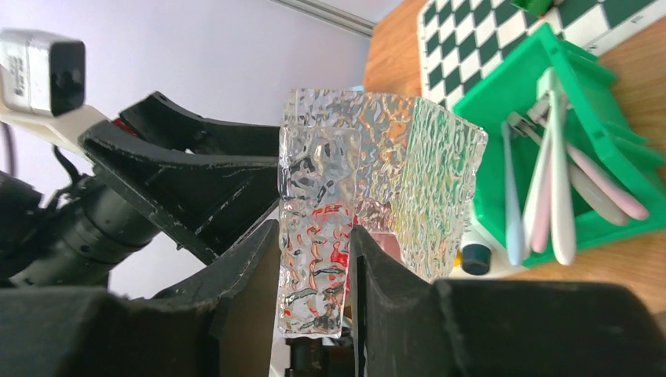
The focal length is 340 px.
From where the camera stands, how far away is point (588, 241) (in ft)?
0.840

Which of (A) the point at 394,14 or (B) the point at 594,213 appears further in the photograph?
(A) the point at 394,14

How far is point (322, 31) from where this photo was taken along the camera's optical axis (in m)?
0.899

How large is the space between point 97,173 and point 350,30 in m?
0.876

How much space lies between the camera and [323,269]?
14.5 centimetres

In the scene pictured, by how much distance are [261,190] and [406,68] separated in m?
0.562

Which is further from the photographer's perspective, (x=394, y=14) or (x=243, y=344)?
(x=394, y=14)

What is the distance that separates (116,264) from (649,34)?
46.4 centimetres

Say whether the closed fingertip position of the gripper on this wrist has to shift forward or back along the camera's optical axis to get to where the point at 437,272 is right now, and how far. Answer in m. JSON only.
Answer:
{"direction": "forward", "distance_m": 0.038}

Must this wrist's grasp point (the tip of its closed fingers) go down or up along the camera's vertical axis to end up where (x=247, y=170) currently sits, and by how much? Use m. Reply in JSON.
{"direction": "up", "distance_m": 0.027}

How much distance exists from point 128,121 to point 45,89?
0.155 feet

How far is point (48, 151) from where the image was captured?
682mm

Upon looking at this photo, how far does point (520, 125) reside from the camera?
14.14 inches

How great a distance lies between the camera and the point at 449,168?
174 millimetres

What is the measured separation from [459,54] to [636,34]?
249 millimetres

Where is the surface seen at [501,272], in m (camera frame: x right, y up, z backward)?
(0.168, -0.083, -0.327)

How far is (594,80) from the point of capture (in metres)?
0.287

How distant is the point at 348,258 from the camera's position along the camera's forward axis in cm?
14.3

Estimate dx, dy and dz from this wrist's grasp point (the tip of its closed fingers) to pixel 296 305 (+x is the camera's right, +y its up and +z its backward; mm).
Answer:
(-9, -35, 1)

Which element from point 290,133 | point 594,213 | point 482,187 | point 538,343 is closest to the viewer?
point 538,343

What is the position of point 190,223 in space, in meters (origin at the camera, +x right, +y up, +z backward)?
(-0.080, -0.021, -0.194)

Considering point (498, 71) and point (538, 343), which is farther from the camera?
point (498, 71)

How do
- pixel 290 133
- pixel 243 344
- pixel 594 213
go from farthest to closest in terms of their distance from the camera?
pixel 594 213, pixel 290 133, pixel 243 344

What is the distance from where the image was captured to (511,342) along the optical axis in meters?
0.031

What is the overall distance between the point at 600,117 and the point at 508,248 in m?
0.125

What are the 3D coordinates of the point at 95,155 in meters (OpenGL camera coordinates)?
(-0.119, 0.016, -0.169)

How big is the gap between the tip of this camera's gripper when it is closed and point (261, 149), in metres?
0.152
